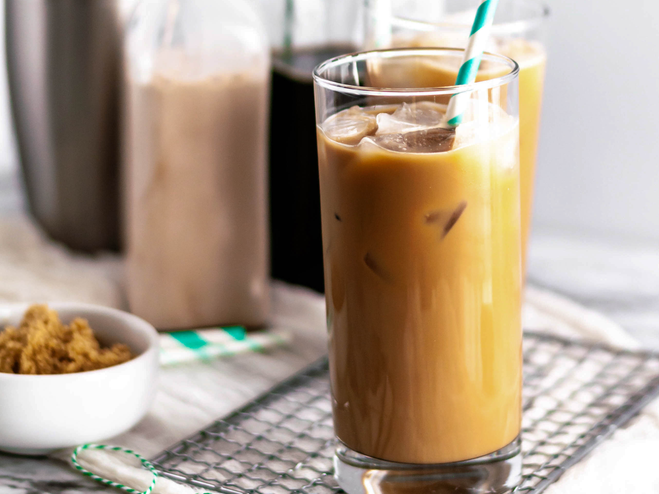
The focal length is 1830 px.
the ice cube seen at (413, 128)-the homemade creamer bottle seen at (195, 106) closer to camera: the ice cube
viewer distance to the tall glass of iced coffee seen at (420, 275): 59.1 centimeters
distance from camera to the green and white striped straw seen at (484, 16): 59.0 centimeters
